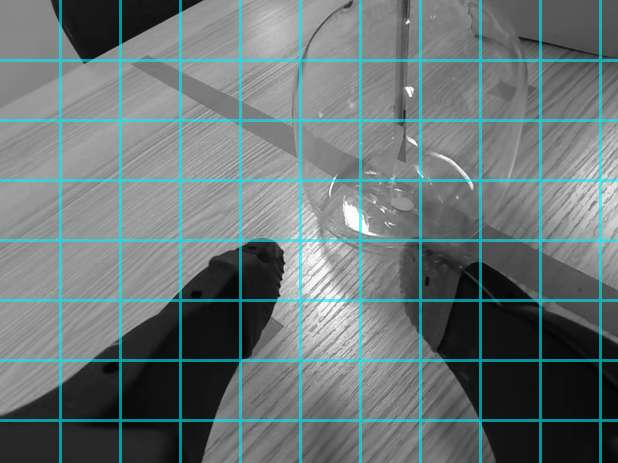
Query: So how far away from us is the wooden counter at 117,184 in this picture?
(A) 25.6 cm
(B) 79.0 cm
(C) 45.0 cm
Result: A
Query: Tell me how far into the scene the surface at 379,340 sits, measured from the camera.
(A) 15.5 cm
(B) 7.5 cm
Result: A
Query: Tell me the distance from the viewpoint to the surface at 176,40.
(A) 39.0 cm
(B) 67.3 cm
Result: A
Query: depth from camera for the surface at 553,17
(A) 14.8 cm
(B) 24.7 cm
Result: B
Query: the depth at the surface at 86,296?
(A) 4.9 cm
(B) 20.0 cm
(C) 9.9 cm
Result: B
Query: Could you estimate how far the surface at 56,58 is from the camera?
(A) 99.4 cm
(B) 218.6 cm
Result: A
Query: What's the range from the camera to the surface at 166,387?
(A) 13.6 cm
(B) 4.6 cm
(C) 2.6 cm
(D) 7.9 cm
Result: D
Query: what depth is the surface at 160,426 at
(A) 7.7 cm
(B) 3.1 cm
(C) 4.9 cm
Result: A
